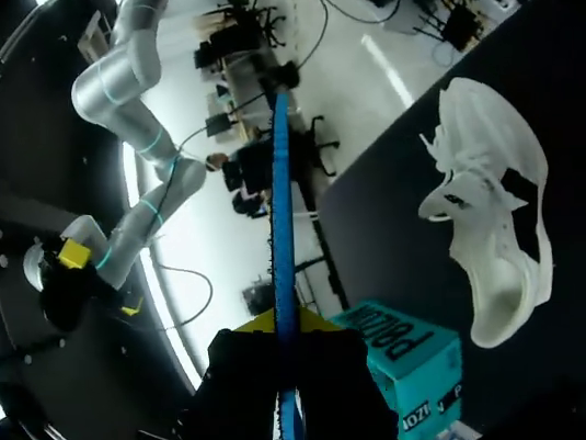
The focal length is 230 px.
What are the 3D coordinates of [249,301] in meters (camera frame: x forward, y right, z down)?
(2.671, -0.533, 0.990)

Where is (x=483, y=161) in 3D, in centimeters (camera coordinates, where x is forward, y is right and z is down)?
(15.6, 17.8, -5.4)

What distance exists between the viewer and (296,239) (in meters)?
3.25

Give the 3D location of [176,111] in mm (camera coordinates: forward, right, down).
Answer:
(3251, -1956, -1839)

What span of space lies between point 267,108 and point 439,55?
3167mm

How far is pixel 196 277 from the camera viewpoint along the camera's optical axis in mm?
2974

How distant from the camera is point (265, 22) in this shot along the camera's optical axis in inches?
92.66

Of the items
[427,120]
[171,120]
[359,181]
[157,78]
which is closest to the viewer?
[427,120]

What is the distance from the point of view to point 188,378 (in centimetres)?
224.4

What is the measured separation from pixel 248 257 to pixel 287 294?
312.0cm

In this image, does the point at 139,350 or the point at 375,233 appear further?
the point at 139,350

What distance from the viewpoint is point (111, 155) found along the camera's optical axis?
265.5cm

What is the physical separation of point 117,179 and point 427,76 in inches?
145.93

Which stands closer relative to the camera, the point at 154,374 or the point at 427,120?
the point at 427,120

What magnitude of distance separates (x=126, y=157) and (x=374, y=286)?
3443 millimetres

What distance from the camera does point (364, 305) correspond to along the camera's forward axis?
2.148ft

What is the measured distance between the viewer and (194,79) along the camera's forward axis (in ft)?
11.04

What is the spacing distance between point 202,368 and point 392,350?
3501mm

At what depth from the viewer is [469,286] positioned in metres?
0.28

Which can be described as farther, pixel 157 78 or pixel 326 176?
pixel 326 176

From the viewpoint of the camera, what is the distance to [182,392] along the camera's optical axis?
2.42 m

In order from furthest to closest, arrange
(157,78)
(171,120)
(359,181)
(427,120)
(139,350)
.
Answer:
(171,120), (139,350), (359,181), (157,78), (427,120)

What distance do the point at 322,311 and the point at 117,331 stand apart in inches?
116.35
